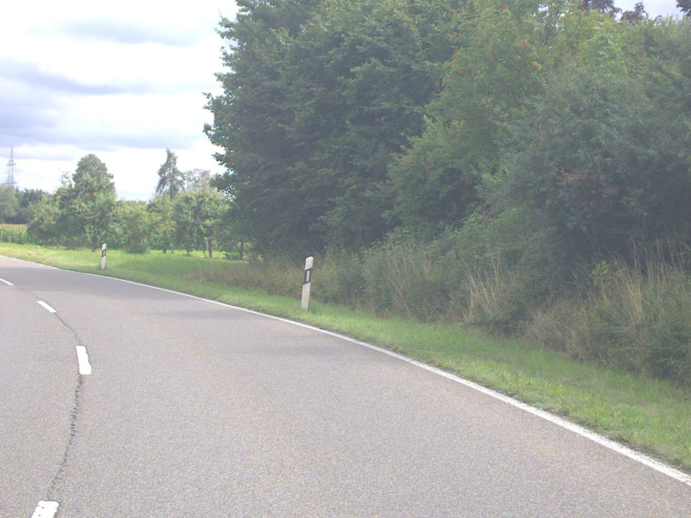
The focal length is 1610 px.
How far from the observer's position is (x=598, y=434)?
40.1ft

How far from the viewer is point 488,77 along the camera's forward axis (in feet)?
96.7

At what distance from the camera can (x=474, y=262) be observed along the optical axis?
2577cm

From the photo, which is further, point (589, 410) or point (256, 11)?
point (256, 11)

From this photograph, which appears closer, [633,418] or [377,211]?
[633,418]

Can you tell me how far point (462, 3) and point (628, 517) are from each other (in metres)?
28.5

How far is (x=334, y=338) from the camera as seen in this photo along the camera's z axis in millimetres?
22236

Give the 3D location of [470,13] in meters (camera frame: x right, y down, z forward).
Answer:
(2.80, -5.44, 36.05)

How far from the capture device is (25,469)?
10568 mm

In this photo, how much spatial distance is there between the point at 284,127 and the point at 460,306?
17519 millimetres

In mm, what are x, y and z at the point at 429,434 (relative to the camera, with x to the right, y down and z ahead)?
(640, 1329, 12331)

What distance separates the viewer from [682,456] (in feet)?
35.3

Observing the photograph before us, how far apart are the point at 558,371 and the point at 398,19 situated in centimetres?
2061

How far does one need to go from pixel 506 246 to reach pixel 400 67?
1097 centimetres

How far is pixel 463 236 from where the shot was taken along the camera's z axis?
2738 centimetres

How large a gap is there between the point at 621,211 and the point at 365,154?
17.4m

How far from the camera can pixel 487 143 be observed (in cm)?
2941

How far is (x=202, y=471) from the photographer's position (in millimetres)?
10477

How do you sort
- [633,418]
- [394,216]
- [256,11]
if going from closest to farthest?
1. [633,418]
2. [394,216]
3. [256,11]

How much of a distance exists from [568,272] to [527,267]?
362cm

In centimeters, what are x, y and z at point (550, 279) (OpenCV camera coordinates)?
(277, 27, 2177)

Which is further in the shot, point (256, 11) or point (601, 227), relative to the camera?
point (256, 11)

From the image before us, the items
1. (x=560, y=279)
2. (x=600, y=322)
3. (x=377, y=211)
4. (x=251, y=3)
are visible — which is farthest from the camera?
(x=251, y=3)
